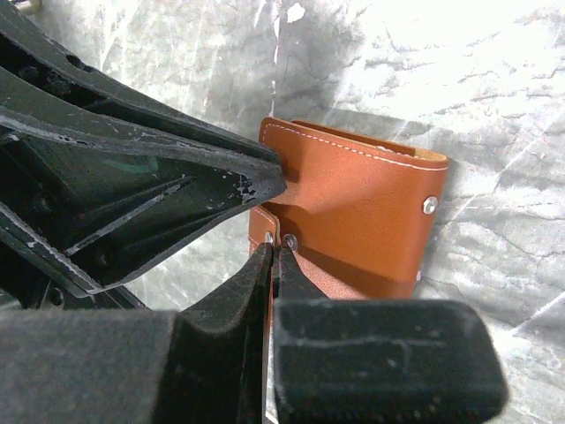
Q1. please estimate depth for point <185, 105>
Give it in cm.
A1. 20.2 centimeters.

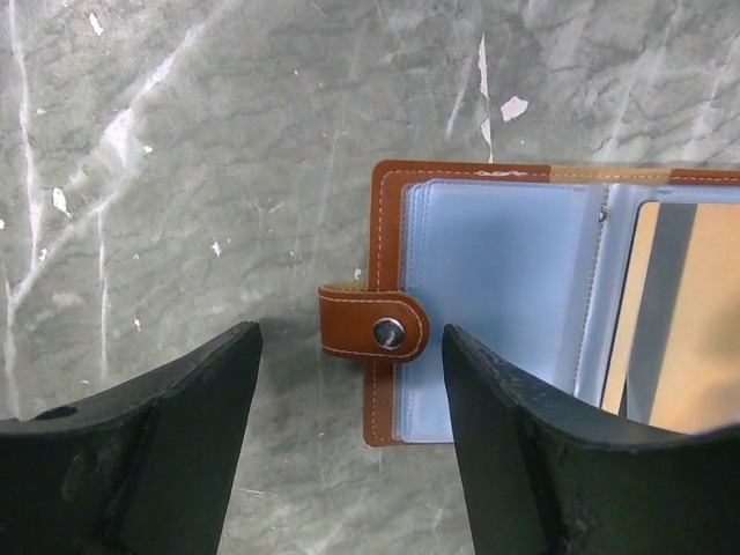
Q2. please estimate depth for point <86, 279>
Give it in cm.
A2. 14.7 centimeters.

